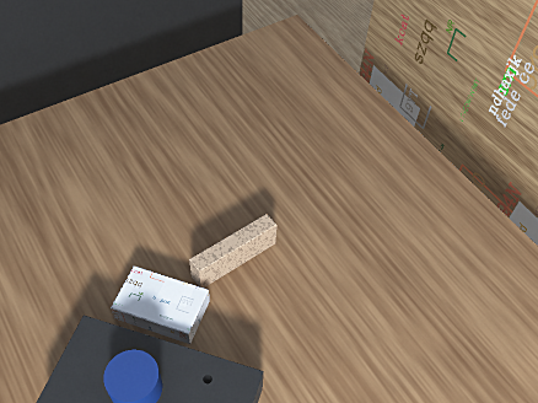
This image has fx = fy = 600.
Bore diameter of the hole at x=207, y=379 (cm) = 0.7
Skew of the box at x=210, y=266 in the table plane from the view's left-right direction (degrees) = 37
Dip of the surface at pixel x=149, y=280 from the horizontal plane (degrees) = 0
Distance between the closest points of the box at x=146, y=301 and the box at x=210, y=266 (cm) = 0.8
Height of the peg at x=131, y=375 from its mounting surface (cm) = 2.5
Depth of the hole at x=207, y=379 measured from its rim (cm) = 1.0
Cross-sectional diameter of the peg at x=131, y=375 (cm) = 3.8
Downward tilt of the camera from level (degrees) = 52
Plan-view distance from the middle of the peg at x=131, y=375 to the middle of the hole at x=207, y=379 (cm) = 5.2
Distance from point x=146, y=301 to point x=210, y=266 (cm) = 6.0
